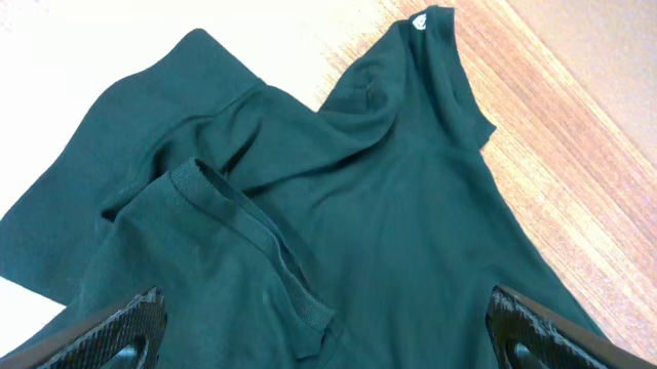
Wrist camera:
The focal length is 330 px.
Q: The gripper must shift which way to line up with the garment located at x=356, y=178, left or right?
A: right
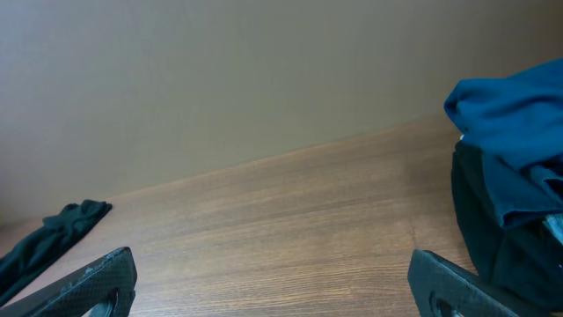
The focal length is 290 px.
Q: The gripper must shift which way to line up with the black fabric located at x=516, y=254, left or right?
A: right
